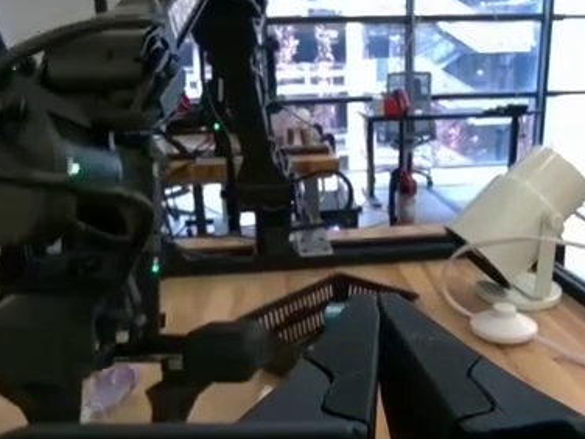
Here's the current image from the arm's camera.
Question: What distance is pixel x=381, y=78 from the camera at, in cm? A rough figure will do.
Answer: About 433 centimetres

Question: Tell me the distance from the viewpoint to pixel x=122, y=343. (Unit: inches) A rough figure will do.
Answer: About 12 inches

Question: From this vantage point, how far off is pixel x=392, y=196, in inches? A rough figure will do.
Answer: About 140 inches

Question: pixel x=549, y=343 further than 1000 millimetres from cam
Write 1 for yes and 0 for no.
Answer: 0

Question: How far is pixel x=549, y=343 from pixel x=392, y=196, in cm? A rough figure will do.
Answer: About 311 centimetres

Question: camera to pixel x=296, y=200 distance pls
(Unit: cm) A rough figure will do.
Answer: About 73 centimetres

